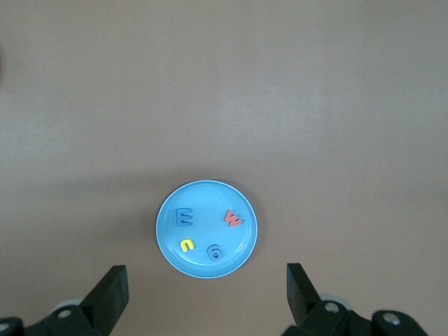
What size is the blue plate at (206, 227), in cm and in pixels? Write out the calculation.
True size ≈ 19.7 cm
Opposite edges: (156, 229), (257, 229)
Apparent size = 257 - 156 = 101 px
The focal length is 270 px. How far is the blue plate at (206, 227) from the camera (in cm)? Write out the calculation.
Distance = focal length · true size / apparent size = 270 · 19.7 / 101 = 52.7 cm
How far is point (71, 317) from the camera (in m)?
0.10
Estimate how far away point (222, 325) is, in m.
0.57
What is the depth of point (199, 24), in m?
0.51
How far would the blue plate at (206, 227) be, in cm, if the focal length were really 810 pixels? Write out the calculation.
Distance = focal length · true size / apparent size = 810 · 19.7 / 101 = 158.0 cm
